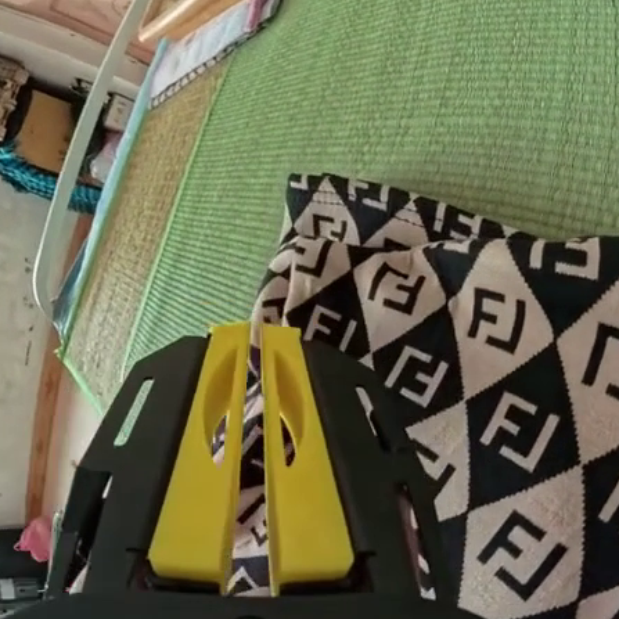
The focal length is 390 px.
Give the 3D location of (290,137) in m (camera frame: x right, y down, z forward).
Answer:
(-0.018, -0.193, 0.416)

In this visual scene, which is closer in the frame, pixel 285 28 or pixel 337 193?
pixel 337 193

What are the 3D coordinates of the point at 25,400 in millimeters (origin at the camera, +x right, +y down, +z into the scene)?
(-2666, 837, 2967)

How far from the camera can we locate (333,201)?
29.9 centimetres

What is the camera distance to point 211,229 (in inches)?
18.72

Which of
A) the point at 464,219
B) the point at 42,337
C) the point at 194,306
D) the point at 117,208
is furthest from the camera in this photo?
the point at 42,337

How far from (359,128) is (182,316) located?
30.3cm

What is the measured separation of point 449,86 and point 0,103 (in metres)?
2.472

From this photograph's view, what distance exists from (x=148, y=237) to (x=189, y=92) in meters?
0.288

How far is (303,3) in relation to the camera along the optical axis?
449 millimetres

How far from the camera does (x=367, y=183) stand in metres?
0.281

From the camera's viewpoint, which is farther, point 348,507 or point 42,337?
point 42,337

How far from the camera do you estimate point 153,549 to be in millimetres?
56

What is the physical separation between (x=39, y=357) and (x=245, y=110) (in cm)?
353.1

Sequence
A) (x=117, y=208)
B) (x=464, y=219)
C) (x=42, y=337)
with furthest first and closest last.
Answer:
(x=42, y=337) → (x=117, y=208) → (x=464, y=219)

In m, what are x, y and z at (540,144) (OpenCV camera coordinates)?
(0.163, -0.115, 0.236)

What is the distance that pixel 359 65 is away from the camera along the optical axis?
364 mm

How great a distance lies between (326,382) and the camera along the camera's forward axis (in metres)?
0.097

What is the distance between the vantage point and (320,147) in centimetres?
38.2

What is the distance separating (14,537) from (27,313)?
243.3cm

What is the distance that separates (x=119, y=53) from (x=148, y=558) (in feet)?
3.594

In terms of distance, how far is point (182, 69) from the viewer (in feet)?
2.079

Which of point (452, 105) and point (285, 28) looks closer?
point (452, 105)
